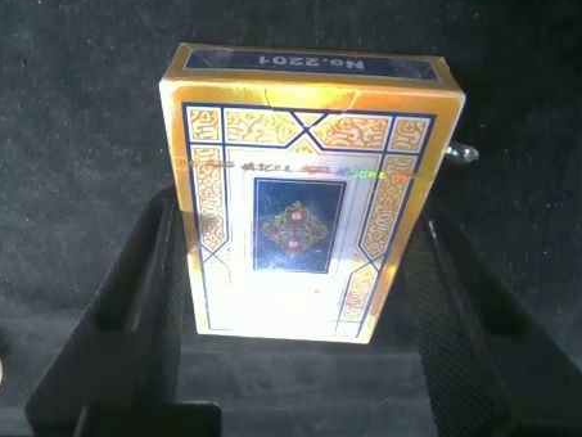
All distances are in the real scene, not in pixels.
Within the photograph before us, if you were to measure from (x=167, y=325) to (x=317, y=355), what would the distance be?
106 mm

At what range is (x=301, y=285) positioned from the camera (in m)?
0.138

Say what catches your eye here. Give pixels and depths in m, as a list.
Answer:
- card box [310,197]: 0.113 m

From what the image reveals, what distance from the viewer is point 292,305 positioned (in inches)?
5.73

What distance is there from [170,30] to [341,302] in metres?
0.099

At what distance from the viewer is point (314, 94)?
94mm

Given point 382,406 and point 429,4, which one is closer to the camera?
point 429,4

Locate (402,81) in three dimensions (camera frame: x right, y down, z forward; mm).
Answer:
(25, -31, 96)

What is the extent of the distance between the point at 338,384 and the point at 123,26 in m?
0.182

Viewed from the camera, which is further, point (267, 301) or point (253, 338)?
point (253, 338)

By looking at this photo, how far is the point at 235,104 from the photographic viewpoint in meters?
0.095

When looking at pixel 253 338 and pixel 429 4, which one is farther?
pixel 253 338

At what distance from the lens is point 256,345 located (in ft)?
0.607

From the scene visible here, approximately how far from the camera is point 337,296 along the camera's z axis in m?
0.142

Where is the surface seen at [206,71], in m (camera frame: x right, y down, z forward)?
(-0.019, -0.033, 0.094)

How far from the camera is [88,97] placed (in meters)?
0.101

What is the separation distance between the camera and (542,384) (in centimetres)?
8.1

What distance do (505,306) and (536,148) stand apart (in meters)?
0.043
